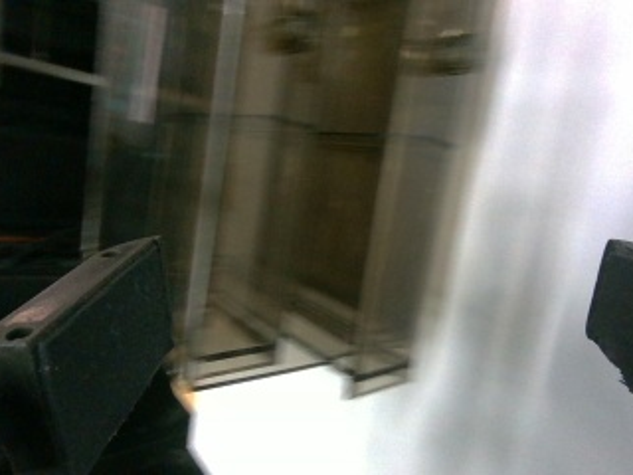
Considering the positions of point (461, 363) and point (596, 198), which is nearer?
point (596, 198)

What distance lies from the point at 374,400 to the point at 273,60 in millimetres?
163

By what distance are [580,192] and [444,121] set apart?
58 mm

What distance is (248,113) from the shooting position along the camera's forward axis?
4.85 inches

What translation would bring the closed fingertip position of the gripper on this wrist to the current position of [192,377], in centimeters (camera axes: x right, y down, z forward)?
(-5.0, 3.1, 0.9)

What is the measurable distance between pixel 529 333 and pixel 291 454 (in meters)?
0.174

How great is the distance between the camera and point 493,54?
164 millimetres

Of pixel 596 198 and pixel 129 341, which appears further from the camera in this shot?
pixel 596 198

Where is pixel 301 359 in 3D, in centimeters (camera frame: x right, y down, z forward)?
(-0.5, 4.3, 15.3)

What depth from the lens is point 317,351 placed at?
0.157 metres

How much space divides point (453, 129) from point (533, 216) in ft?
0.160

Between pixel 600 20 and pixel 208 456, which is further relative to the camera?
pixel 208 456

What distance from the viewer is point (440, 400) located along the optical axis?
18.2cm

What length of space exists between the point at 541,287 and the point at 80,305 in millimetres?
143

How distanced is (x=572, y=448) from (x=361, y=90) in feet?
0.466

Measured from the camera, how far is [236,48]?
0.380 feet

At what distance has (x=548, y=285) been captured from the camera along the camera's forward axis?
14.8 centimetres

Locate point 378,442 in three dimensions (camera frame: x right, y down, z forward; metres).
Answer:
(0.031, 0.101, 0.209)

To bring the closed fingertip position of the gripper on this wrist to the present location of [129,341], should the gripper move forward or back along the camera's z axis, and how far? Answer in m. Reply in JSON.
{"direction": "back", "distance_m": 0.036}

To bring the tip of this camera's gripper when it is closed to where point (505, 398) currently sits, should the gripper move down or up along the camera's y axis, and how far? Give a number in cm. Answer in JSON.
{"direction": "down", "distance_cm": 5.4}

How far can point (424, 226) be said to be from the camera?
0.178m

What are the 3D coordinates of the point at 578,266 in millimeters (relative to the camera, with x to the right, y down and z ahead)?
(89, 10, 140)

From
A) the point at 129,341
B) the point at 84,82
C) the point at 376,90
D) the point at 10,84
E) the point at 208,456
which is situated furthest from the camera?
the point at 84,82

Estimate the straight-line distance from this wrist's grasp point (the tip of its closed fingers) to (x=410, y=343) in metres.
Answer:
0.091

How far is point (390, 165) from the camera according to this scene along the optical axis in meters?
0.158

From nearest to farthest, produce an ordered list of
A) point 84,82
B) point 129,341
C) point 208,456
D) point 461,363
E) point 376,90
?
point 129,341 < point 376,90 < point 461,363 < point 208,456 < point 84,82

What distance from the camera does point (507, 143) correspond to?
0.159m
